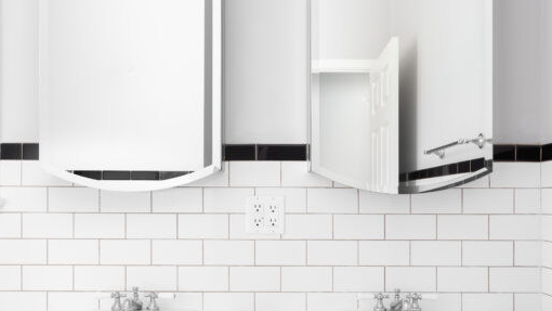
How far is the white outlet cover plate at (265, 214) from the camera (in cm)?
221.9
